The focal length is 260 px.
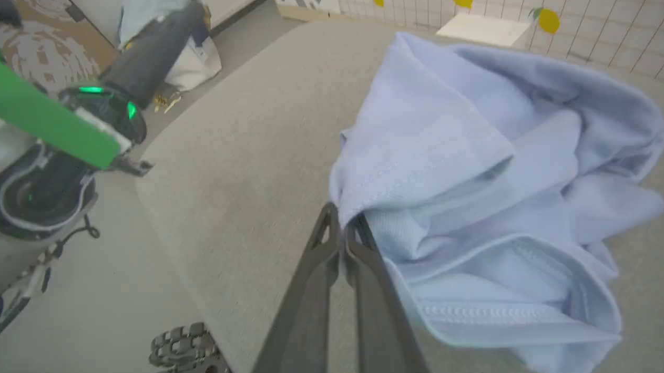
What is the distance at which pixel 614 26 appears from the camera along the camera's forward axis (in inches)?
22.63

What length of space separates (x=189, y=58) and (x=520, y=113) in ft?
4.978

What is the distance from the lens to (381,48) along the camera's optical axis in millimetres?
357

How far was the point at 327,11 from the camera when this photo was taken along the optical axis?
123.4 centimetres

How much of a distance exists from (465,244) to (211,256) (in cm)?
23.8

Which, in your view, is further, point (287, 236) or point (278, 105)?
point (278, 105)

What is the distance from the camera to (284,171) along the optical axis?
28.6 cm

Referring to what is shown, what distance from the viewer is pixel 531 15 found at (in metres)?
0.683

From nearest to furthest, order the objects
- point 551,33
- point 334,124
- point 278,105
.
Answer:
point 334,124 → point 278,105 → point 551,33

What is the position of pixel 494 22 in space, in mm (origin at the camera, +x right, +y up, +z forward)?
(441, 444, 681)

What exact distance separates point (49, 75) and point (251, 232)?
159.8cm

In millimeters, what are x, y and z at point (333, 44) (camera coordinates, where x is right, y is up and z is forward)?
(3, 221, 399)

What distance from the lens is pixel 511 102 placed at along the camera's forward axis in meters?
0.183

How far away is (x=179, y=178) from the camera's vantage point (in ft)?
1.154

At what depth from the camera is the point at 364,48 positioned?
0.368 metres

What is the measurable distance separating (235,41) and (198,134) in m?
1.462

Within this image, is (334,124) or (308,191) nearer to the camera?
(308,191)
